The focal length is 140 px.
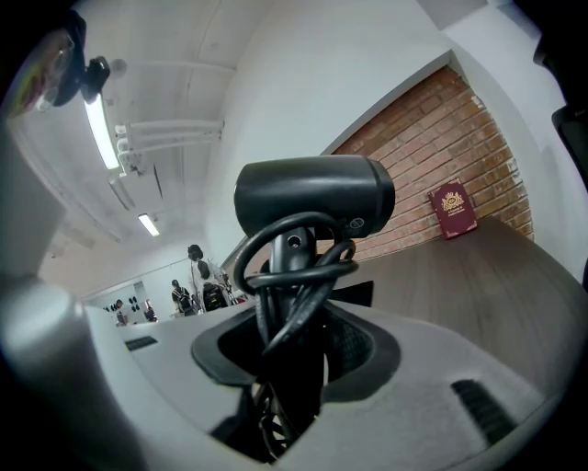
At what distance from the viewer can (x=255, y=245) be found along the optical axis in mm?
88

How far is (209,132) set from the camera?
4.735 ft

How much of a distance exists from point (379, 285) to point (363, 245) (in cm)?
38.1

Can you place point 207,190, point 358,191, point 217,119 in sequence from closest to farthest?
1. point 358,191
2. point 217,119
3. point 207,190

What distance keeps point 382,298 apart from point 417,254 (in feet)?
1.01

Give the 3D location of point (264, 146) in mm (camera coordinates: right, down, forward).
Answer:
(-249, -687, 1025)

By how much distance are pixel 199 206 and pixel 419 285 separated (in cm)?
450.4

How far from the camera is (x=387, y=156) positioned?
1.926ft

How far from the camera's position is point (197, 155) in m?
1.97

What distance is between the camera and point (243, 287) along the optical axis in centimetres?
8.8

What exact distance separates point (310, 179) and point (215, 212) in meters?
3.04

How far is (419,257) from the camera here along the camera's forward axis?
47.3 centimetres

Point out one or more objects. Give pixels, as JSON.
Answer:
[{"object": "cord", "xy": [292, 268]}]

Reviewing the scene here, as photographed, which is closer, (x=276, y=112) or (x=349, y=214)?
(x=349, y=214)

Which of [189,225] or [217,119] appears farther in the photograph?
[189,225]

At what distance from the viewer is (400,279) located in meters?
0.43

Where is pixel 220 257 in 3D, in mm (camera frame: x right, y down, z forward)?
(-2065, 745, 3535)

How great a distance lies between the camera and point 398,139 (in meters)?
0.52
